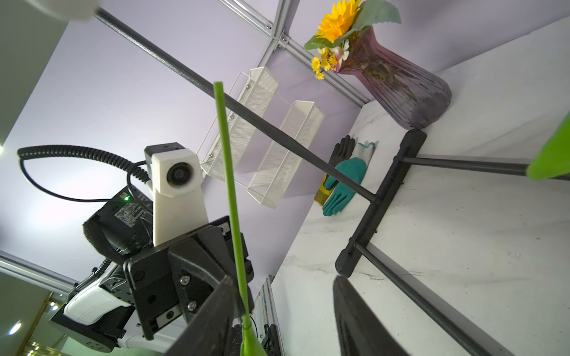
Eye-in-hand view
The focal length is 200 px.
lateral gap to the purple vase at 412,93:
25 centimeters to the right
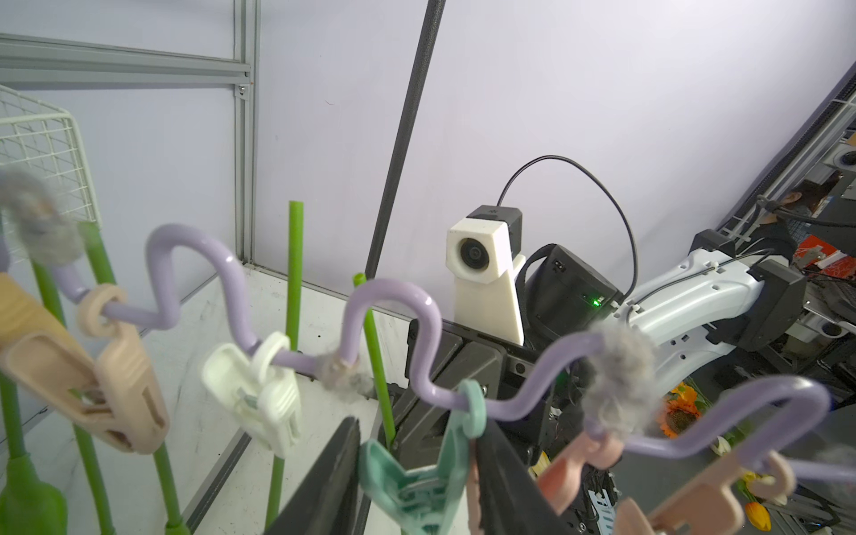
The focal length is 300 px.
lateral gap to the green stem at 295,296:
5 centimeters to the left
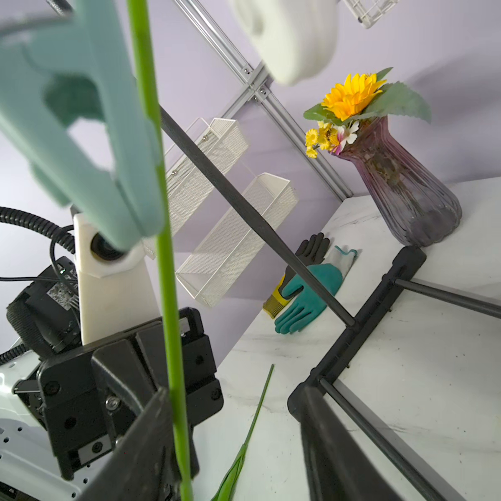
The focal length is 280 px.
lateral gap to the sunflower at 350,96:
14 centimeters to the right
